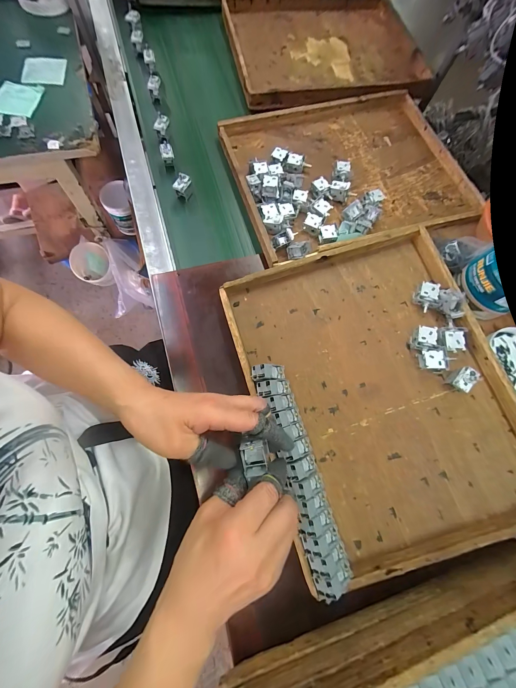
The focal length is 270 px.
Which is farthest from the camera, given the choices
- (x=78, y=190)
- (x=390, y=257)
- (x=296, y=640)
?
(x=78, y=190)

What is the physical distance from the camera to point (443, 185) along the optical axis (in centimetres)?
59.1

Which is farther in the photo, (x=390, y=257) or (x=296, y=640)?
(x=390, y=257)

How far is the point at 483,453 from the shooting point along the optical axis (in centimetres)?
41.5

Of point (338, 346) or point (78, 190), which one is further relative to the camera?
point (78, 190)

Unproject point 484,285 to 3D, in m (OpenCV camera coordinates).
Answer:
(0.374, -0.096, 0.443)

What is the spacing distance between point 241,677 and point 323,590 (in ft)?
0.48

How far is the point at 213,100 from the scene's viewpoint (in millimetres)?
826

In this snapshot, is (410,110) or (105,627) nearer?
(105,627)

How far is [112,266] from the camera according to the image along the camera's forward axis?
846 millimetres

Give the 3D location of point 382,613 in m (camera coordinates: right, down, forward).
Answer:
(0.172, 0.372, 0.370)

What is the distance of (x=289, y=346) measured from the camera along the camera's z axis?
0.48m

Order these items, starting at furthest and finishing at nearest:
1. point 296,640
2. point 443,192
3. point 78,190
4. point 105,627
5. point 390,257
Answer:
point 78,190 → point 443,192 → point 390,257 → point 296,640 → point 105,627

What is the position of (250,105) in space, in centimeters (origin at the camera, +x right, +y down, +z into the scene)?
(-1.8, -55.3, 62.2)

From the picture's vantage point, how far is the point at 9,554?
0.546 ft

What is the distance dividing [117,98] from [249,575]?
3.055 ft

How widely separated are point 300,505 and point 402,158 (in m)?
0.73

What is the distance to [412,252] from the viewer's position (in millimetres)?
508

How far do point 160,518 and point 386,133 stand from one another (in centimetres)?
86.8

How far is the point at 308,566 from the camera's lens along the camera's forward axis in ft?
1.22

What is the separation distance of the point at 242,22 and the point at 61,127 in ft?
1.78

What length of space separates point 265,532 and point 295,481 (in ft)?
0.56

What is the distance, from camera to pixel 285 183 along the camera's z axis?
1.782 feet
